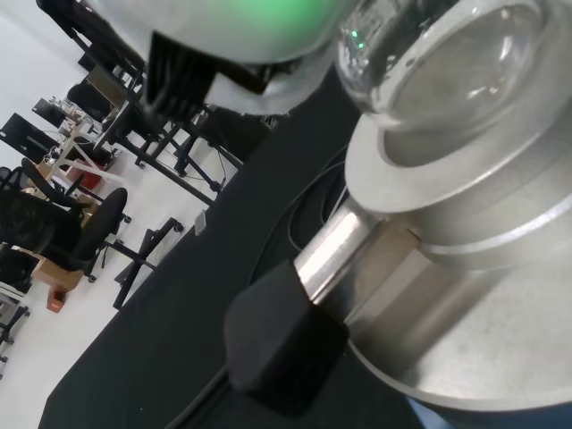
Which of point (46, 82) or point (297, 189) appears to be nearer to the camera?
point (297, 189)

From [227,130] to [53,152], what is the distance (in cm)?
321.1

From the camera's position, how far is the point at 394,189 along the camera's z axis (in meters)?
0.131

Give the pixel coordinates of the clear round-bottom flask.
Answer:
(447, 63)

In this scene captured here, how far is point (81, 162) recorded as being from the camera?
196.21 inches

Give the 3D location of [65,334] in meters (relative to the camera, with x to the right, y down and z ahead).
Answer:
(-1.391, 0.746, 3.439)

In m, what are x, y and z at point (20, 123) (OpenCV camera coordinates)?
(-2.359, -0.808, 4.846)

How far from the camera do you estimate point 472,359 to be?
0.394 ft

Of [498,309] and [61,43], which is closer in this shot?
[498,309]

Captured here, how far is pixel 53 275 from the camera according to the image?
4.074 m

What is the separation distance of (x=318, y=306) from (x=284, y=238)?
1.015 ft

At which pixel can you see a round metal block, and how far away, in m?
[483,223], 0.119 m

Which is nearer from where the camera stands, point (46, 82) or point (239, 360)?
point (239, 360)

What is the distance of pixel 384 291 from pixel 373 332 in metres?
0.012

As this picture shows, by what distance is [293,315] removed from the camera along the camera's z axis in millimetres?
140

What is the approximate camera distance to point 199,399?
1.300 ft

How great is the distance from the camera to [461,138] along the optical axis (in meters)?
0.126

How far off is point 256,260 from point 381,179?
32.9 cm

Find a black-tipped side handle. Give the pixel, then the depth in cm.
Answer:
(281, 344), 13.6 cm

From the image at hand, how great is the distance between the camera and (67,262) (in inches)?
109.90
